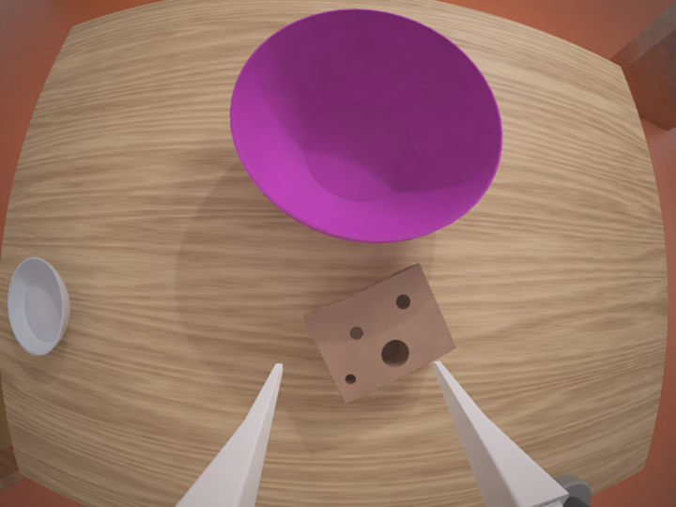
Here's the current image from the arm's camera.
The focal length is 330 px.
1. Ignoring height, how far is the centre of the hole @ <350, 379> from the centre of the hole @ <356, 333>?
0.029 m.
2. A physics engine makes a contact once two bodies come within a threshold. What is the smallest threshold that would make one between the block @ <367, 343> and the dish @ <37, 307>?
0.196 m.
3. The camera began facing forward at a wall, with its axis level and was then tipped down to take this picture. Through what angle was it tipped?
82°.
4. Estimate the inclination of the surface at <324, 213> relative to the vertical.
42°.
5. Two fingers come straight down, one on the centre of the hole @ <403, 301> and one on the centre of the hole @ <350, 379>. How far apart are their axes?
0.057 m.
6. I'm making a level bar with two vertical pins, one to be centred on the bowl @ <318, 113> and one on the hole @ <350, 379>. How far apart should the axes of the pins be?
0.162 m.
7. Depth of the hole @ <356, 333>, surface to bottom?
0.005 m.
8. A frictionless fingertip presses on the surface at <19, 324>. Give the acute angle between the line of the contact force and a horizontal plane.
27°.
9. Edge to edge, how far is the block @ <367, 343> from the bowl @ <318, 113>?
0.019 m.
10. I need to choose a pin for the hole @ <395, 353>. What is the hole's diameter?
0.018 m.
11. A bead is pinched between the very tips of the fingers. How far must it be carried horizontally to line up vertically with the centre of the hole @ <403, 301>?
0.044 m.
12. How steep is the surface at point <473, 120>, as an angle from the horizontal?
70°.
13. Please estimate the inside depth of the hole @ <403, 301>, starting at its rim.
0.012 m.
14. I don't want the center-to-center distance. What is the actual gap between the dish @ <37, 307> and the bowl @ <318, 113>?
0.185 m.
